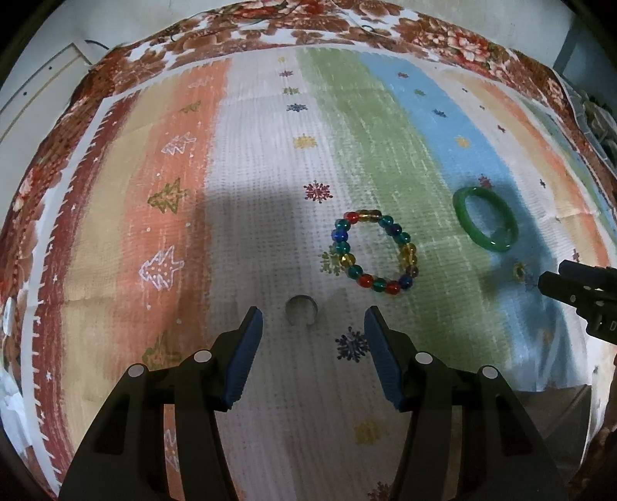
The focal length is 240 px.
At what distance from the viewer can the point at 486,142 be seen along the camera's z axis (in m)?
0.234

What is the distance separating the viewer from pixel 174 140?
21.2cm

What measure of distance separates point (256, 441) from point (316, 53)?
0.519m

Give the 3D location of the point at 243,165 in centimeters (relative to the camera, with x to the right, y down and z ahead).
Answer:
(-6.2, -7.9, 19.5)

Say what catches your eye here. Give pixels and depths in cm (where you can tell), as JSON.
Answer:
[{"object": "floral tablecloth", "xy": [308, 27]}, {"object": "small silver ring", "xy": [301, 308]}, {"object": "striped cloth", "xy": [269, 153], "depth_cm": 20.1}, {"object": "multicoloured bead bracelet", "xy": [374, 253]}, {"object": "green bangle", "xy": [484, 218]}]

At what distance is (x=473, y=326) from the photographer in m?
0.144

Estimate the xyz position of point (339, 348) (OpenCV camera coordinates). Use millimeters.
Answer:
(17, 59, 139)

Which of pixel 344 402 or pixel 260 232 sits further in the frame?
pixel 260 232

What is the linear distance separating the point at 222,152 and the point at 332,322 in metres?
0.182

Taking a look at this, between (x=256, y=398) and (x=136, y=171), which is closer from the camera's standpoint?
(x=256, y=398)

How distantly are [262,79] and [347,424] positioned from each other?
1.283ft

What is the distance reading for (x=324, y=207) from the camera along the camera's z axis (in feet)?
0.592

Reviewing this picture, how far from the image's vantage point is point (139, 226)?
0.169 meters

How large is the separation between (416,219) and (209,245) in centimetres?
16.5

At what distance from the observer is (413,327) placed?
0.473 feet

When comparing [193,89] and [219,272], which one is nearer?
[219,272]

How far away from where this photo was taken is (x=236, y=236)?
0.168m

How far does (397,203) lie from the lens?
18.6cm
